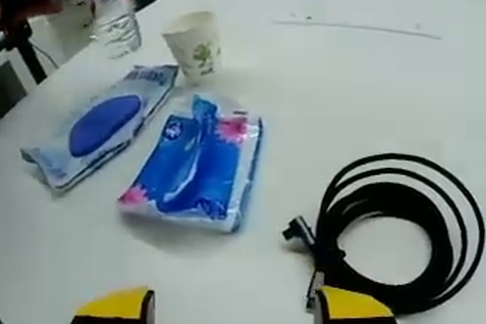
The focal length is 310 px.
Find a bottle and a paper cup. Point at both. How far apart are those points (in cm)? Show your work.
Bottle: at (116, 29), depth ≈ 36.0 cm
Paper cup: at (193, 41), depth ≈ 34.1 cm
Gap in the image plane ≈ 11.0 cm
Depth gap = 36.0 − 34.1 = 1.9 cm
Total distance = √(gap in the image plane² + depth gap²) = √(11.0² + 1.9²) = 11.2 cm
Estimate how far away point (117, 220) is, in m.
0.253
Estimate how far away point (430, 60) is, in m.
0.329
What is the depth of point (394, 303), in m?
0.147
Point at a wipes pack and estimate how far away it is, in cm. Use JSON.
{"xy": [90, 138], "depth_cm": 34.1}
